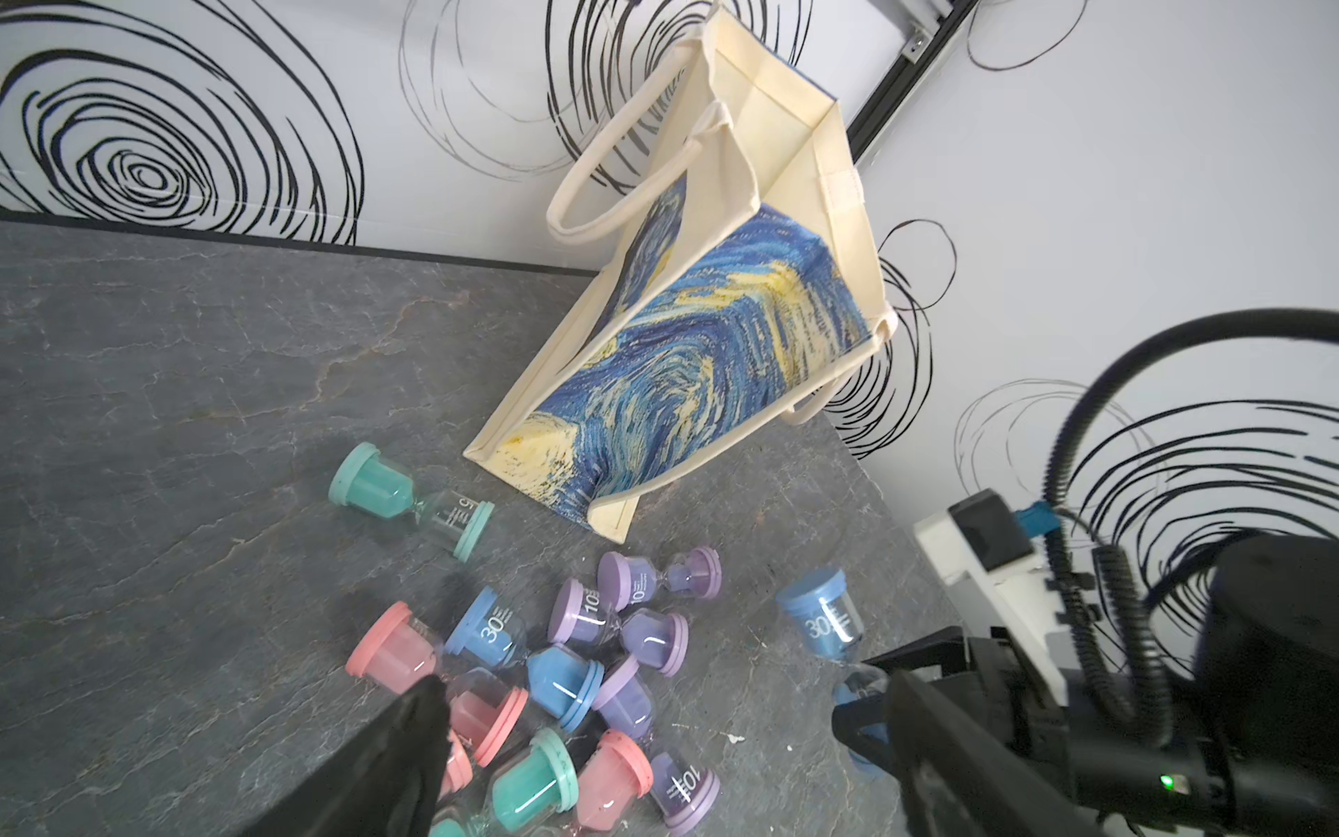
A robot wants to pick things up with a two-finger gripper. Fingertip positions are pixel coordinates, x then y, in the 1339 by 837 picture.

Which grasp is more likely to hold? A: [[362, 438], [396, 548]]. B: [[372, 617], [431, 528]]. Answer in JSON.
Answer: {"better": "A", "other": "finger_hits_object"}

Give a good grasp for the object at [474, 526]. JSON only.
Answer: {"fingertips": [[386, 551], [437, 475]]}

